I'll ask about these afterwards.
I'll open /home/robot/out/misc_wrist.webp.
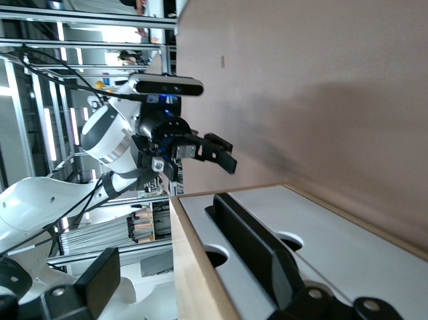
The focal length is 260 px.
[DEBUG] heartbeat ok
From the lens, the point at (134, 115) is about 41.7cm away.
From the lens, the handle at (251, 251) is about 21.6cm away.
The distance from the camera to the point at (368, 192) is 29.6cm.
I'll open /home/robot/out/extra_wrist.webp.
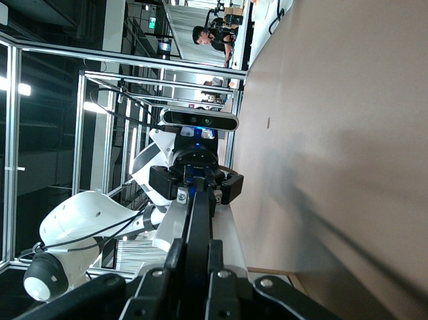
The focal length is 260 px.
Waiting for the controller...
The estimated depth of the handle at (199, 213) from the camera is 18.7cm.
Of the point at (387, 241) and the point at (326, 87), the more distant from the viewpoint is the point at (326, 87).
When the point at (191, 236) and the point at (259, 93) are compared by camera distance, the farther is the point at (259, 93).
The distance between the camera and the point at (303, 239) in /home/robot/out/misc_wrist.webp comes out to 26.2cm.
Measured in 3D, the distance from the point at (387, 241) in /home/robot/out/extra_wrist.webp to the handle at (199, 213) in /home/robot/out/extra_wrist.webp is 15.9cm.
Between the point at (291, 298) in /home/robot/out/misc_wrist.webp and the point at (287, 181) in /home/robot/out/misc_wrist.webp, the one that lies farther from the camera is the point at (287, 181) in /home/robot/out/misc_wrist.webp.
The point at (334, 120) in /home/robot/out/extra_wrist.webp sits 32.9cm from the camera.
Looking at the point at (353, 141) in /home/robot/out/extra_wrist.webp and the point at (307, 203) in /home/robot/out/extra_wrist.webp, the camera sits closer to the point at (353, 141) in /home/robot/out/extra_wrist.webp.
